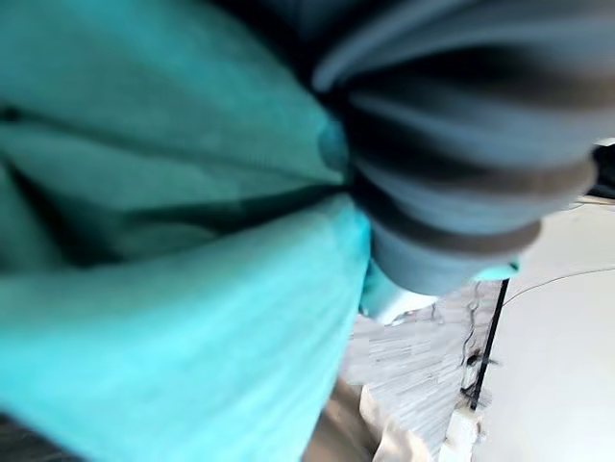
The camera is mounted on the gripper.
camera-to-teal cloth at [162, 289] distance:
6.1 cm
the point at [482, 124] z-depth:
6.3 cm
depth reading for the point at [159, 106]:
6.4 cm
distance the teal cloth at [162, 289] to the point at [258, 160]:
3.8 cm
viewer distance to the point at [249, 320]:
7.4 cm
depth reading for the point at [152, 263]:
6.3 cm
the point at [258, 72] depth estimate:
6.6 cm
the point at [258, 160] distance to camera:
7.4 cm
